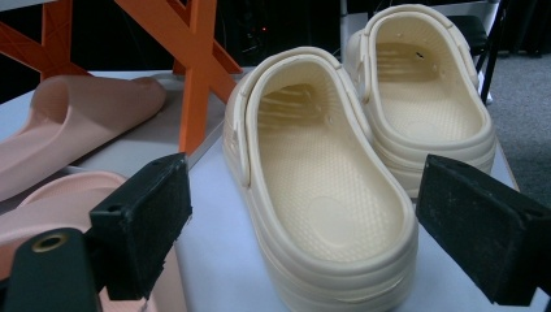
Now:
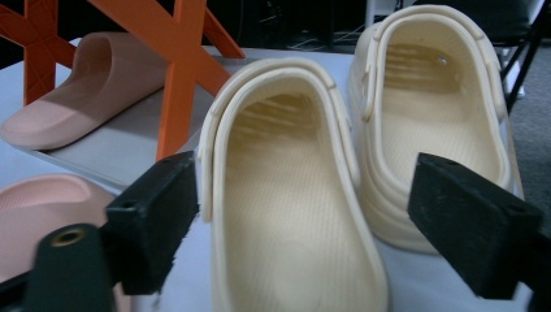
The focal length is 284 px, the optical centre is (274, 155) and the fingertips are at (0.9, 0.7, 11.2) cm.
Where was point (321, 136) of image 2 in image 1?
[329, 117]
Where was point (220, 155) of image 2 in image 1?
[253, 126]
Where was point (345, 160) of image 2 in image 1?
[357, 122]
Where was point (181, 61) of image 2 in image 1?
[197, 67]
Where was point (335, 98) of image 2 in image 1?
[343, 76]
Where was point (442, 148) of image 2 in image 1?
[433, 117]
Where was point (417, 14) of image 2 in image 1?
[397, 13]
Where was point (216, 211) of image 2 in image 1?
[256, 171]
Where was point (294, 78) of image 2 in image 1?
[307, 62]
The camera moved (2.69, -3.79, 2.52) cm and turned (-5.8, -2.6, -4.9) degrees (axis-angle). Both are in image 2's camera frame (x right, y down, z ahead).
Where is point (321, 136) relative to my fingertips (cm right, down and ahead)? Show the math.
Same point in image 1: (329, 117)
Lens distortion: small
With the camera's turn undone = (329, 117) rotated by (5.8, 2.6, 4.9) degrees = (348, 92)
Disparity in y = 92 - 136 = -44 px
Pixels from centre = 92 - 155 = -63 px
Depth = (focal length * move down - pixels from centre * move ahead) / disparity = (284 * (-3.79) - (-63) * 2.52) / (-44) = (-1076.36 - (-158.76)) / (-44) = -917.6 / (-44) = 20.9 cm
Right of the camera = (x - centre x) * depth / focal length = (321 - 274) * 20.9 / 284 = 3.5 cm
Down from the camera = (y - centre y) * depth / focal length = (136 - 155) * 20.9 / 284 = -1.4 cm
From the fingertips = (right, down, depth) - fingertips = (3.5, -1.4, 20.9) - (0.9, 0.7, 11.2) = (2.6, -2.1, 9.7) cm
Between the fingers? no
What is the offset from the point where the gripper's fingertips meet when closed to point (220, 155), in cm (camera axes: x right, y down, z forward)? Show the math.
Same point in image 1: (253, 126)
Lens distortion: small
With the camera's turn undone = (253, 126) rotated by (5.8, 2.6, 4.9) degrees = (270, 96)
Disparity in y = 96 - 155 = -59 px
Pixels from centre = 96 - 155 = -59 px
Depth = (focal length * move down - pixels from centre * move ahead) / disparity = (284 * (-3.79) - (-59) * 2.52) / (-59) = (-1076.36 - (-148.68)) / (-59) = -927.68 / (-59) = 15.7 cm
Right of the camera = (x - centre x) * depth / focal length = (220 - 274) * 15.7 / 284 = -3.0 cm
Down from the camera = (y - centre y) * depth / focal length = (155 - 155) * 15.7 / 284 = 0.0 cm
From the fingertips = (right, down, depth) - fingertips = (-3.0, 0.0, 15.7) - (0.9, 0.7, 11.2) = (-3.9, -0.7, 4.5) cm
Between the fingers? no
